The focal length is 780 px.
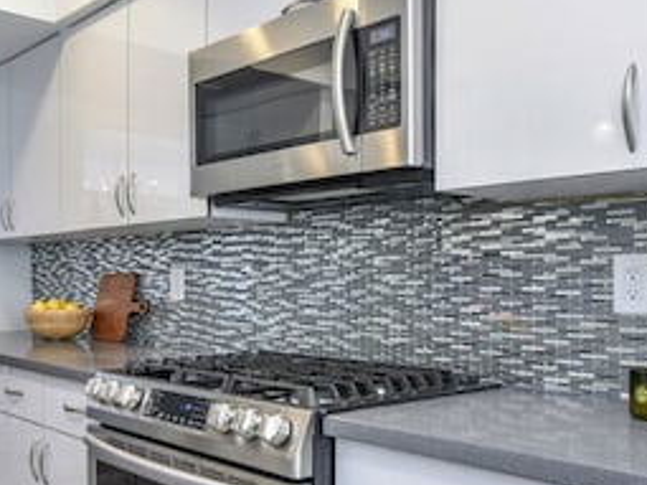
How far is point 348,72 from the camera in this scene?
1752 mm

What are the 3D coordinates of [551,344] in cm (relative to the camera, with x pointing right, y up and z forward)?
(50, -23, 182)

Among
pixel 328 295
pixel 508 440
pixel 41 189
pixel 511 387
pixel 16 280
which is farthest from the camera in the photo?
pixel 16 280

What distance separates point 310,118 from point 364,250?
0.48 m

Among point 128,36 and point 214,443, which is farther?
point 128,36

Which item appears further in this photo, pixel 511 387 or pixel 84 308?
pixel 84 308

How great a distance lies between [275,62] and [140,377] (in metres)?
0.84

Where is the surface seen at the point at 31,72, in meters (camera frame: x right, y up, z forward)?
(-1.20, 0.70, 3.11)

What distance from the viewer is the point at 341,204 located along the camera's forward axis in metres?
2.25

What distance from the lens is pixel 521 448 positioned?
3.96 feet

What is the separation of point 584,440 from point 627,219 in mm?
604

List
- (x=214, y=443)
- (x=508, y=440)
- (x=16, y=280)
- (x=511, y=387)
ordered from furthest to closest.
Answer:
1. (x=16, y=280)
2. (x=511, y=387)
3. (x=214, y=443)
4. (x=508, y=440)

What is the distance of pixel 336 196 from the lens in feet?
6.98

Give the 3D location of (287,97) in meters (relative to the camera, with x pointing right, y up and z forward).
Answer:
(-0.10, 0.35, 1.93)

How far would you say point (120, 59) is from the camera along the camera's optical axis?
259 centimetres

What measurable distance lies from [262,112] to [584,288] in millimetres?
858

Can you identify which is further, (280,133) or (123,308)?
(123,308)

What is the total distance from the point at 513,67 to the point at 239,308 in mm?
1341

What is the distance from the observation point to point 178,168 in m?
2.31

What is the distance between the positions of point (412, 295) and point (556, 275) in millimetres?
399

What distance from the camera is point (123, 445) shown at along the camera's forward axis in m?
1.77

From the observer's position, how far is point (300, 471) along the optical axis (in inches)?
55.4

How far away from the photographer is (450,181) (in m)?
1.66
